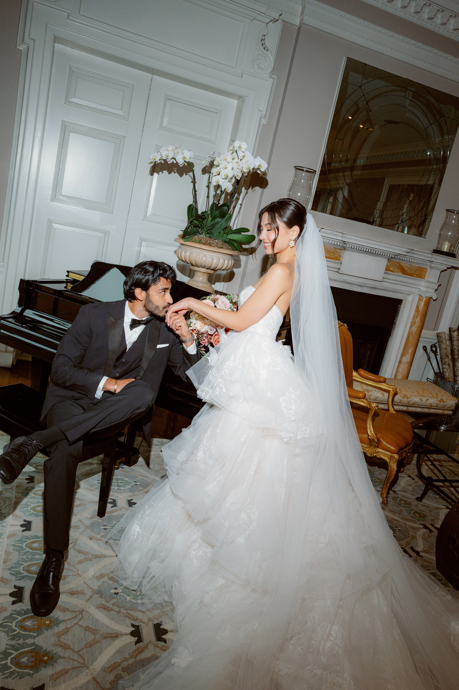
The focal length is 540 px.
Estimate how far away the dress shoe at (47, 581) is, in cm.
211.1
